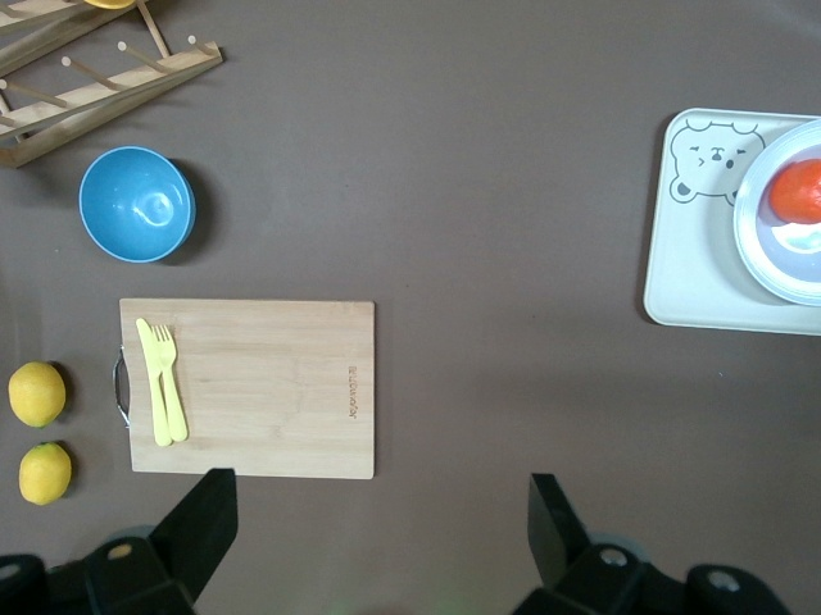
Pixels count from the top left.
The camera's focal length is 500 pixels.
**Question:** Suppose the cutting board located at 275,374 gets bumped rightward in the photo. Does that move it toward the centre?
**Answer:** yes

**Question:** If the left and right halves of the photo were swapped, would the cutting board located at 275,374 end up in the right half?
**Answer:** yes

